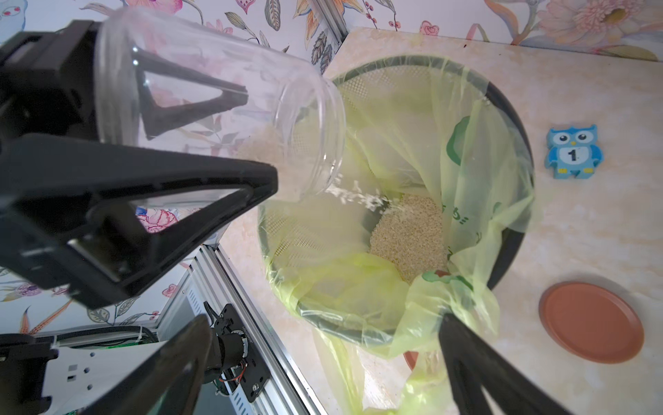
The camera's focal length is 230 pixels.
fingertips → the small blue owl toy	17 inches.
